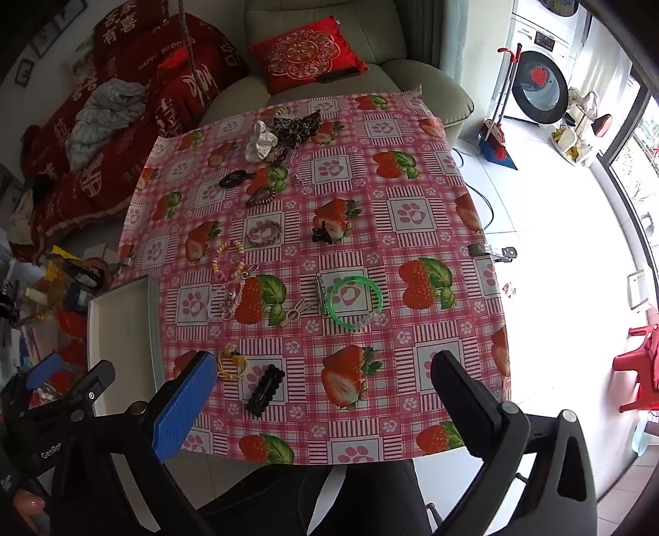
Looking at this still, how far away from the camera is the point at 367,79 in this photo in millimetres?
714

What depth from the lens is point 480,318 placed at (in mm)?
323

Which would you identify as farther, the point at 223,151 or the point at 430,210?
the point at 223,151

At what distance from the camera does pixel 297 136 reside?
1.504 ft

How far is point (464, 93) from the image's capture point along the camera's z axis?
0.586m

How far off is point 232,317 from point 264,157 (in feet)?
1.074

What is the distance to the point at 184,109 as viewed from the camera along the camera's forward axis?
750 millimetres

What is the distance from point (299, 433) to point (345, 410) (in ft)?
0.241

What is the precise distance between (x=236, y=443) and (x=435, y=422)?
287 mm

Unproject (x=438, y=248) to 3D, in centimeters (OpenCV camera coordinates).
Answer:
(18.2, -5.3, 36.9)

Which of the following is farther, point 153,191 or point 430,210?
point 153,191

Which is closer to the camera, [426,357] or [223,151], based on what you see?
[426,357]

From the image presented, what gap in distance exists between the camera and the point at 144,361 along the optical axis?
362 millimetres

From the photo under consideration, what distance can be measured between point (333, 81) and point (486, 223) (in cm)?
88.7

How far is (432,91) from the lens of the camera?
1.973ft

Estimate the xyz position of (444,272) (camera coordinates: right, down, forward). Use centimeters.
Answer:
(18.4, -1.4, 35.5)

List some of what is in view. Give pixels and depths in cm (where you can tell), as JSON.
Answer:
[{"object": "washing machine", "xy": [540, 78]}, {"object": "green bangle", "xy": [357, 302]}, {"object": "yellow cord bracelet", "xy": [233, 363]}, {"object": "black hair clip", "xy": [266, 390], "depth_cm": 32.8}, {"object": "pastel bead bracelet", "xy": [227, 259]}]

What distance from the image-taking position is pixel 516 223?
0.933 meters
